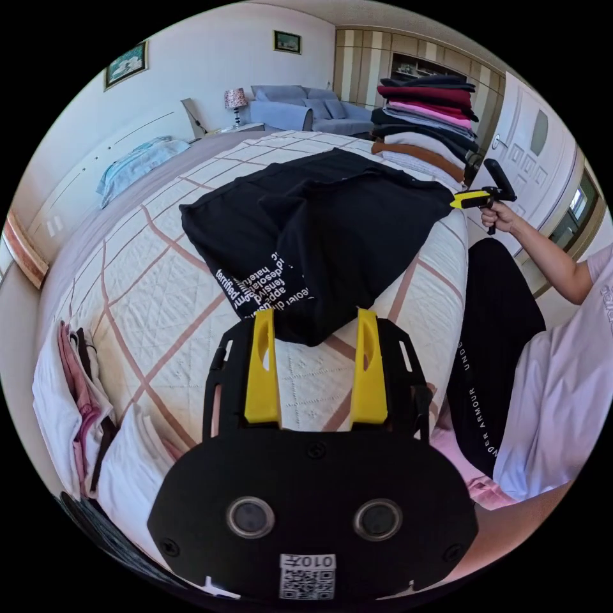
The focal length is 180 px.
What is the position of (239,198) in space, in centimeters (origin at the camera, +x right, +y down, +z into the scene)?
(-15.7, -25.8, 33.5)

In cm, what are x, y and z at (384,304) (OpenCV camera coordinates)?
(9.7, -1.1, 21.9)

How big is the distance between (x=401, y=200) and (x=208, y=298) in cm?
42.7

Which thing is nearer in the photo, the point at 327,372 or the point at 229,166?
the point at 327,372

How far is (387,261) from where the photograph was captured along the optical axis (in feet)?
0.812

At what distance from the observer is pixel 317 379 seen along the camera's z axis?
0.594ft

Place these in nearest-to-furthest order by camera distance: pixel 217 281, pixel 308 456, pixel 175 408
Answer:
pixel 308 456, pixel 175 408, pixel 217 281

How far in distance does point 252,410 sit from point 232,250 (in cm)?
25.5

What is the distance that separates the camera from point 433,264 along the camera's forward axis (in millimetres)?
258

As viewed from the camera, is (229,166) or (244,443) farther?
(229,166)

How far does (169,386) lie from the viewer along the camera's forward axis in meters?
0.169

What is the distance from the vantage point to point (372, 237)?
0.274m

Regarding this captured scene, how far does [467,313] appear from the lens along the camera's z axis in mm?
353

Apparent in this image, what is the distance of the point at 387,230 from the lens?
28.1 centimetres

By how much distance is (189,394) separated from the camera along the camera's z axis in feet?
0.549

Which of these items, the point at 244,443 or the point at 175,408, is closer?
the point at 244,443

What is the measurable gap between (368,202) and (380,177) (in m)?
0.156

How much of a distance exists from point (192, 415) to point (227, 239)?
26.3 centimetres

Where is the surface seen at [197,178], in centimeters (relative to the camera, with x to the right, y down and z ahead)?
(-39.7, -48.1, 45.3)

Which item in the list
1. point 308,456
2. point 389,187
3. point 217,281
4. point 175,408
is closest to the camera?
point 308,456

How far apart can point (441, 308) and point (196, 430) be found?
355mm

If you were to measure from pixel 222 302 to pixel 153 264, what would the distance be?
209mm

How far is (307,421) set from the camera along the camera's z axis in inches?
6.36
